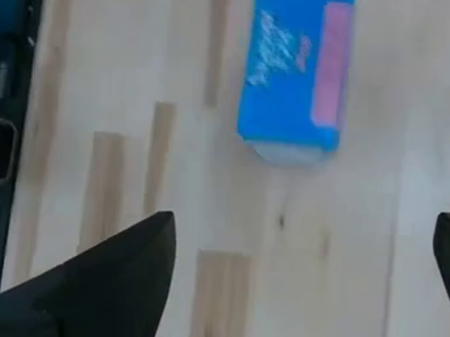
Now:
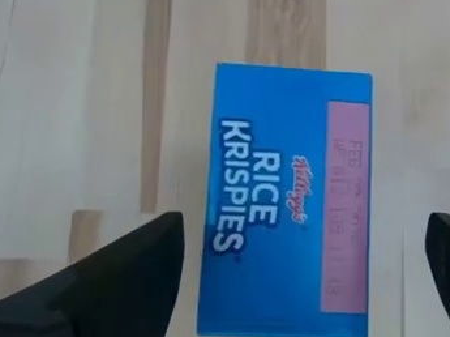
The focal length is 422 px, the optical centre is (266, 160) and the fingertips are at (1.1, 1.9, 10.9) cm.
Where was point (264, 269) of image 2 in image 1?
[281, 104]
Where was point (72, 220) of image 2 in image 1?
[154, 109]
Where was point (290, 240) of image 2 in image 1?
[296, 82]
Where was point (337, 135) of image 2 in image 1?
[330, 23]
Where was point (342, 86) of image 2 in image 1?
out of view
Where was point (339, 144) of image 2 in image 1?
[331, 29]
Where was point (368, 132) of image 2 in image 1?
[351, 23]
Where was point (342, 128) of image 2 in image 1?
[334, 19]
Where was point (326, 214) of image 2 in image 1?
[318, 68]
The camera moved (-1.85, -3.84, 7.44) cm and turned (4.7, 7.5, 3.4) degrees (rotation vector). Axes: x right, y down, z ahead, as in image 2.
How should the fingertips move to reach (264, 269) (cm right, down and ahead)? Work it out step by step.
Same point in image 1: (281, 104)
Lens distortion: small
Without the rotation = (281, 104) rotated by (-4.7, -7.5, -3.4) degrees = (223, 140)
Disparity in y = 140 - 269 = -129 px
Pixels from centre = 140 - 160 = -20 px
Depth = (focal length * move down - pixels from centre * move ahead) / disparity = (422 * (-3.84) - (-20) * 7.44) / (-129) = (-1620.48 - (-148.8)) / (-129) = -1471.68 / (-129) = 11.4 cm
Right of the camera = (x - centre x) * depth / focal length = (264 - 266) * 11.4 / 422 = -0.1 cm
Down from the camera = (y - centre y) * depth / focal length = (269 - 160) * 11.4 / 422 = 2.9 cm
From the fingertips = (right, down, depth) - fingertips = (-0.1, 2.9, 11.4) - (1.1, 1.9, 10.9) = (-1.2, 1.0, 0.5) cm
Between the fingers? maybe
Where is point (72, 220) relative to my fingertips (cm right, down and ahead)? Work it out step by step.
Same point in image 1: (154, 109)
Lens distortion: small
Without the rotation = (154, 109) rotated by (-4.7, -7.5, -3.4) degrees = (91, 151)
Disparity in y = 151 - 220 = -69 px
Pixels from centre = 151 - 160 = -9 px
Depth = (focal length * move down - pixels from centre * move ahead) / disparity = (422 * (-3.84) - (-9) * 7.44) / (-69) = (-1620.48 - (-66.96)) / (-69) = -1553.52 / (-69) = 22.5 cm
Right of the camera = (x - centre x) * depth / focal length = (72 - 266) * 22.5 / 422 = -10.3 cm
Down from the camera = (y - centre y) * depth / focal length = (220 - 160) * 22.5 / 422 = 3.2 cm
From the fingertips = (right, down, depth) - fingertips = (-10.3, 3.2, 22.5) - (1.1, 1.9, 10.9) = (-11.4, 1.3, 11.6) cm
Between the fingers? no
